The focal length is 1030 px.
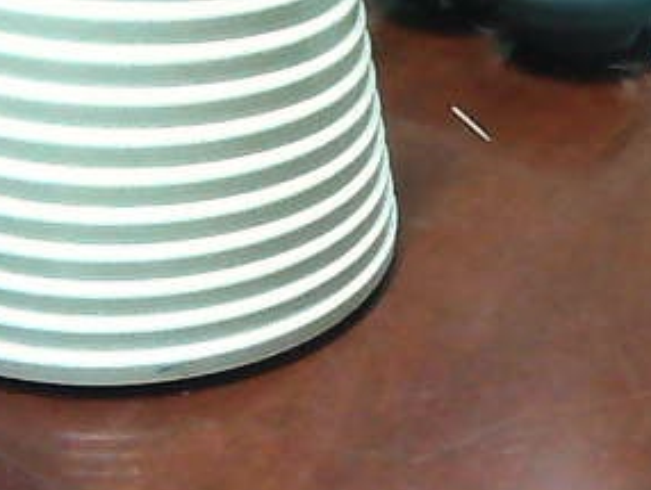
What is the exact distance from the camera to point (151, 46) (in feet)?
0.835

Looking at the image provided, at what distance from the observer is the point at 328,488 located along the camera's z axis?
25.6 cm

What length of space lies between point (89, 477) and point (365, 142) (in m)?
0.118

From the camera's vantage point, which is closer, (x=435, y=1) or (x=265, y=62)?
(x=265, y=62)

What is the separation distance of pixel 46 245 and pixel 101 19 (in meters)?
0.057

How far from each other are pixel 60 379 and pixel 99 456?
2.7cm

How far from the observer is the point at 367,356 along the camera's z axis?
11.63 inches

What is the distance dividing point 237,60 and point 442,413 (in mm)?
106

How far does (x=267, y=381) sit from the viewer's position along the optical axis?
287 mm

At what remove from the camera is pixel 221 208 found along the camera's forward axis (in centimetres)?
27.5

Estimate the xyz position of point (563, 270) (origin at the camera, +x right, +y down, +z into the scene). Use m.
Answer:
(0.078, 0.008, 0.334)

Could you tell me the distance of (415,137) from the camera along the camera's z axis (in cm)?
40.3

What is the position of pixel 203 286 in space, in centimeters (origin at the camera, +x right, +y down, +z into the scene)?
(-3.1, 1.1, 27.9)

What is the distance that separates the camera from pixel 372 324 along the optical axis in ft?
1.007

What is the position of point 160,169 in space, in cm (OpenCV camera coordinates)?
(-4.0, -1.8, 26.5)

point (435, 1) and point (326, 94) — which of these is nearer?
point (326, 94)

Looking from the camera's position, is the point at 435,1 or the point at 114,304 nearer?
the point at 114,304

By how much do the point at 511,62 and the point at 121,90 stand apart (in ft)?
0.826

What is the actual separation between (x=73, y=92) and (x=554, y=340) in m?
0.149

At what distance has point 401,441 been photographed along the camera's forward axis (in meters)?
0.270

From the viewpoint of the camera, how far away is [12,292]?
10.68 inches
